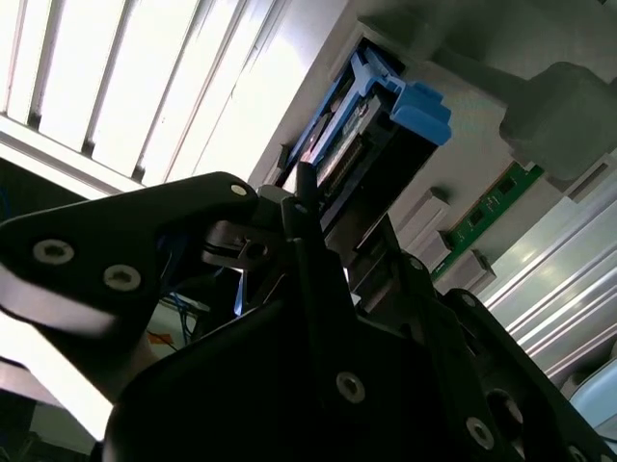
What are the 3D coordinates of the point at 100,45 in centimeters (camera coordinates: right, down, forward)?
(-13.4, -11.9, 24.5)

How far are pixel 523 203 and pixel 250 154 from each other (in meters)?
0.208

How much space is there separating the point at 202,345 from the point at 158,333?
1.438 m

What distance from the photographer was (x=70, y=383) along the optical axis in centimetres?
6.4

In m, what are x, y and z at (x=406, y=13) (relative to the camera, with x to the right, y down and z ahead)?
(0.059, -0.128, 0.224)

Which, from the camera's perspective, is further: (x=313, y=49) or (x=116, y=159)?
(x=116, y=159)

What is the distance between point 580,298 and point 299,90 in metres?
0.306

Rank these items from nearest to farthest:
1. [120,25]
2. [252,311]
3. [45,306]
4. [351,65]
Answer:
[45,306]
[252,311]
[351,65]
[120,25]

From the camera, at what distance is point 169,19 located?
0.236 m

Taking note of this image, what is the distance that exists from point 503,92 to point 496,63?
4.67 inches

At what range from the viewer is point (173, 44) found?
244mm

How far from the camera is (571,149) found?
121mm

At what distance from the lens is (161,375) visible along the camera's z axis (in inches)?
2.41

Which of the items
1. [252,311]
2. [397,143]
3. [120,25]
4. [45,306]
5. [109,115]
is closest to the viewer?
[45,306]

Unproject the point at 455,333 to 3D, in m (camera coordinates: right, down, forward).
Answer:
(0.036, 0.025, 0.092)

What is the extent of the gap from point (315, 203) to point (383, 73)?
55mm

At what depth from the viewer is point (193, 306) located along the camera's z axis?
117.1 cm

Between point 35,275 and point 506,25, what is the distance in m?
0.265

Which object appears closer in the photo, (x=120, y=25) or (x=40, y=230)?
(x=40, y=230)

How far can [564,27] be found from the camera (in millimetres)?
224

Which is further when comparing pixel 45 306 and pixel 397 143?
pixel 397 143

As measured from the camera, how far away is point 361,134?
0.374 ft

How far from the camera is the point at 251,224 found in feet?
0.371
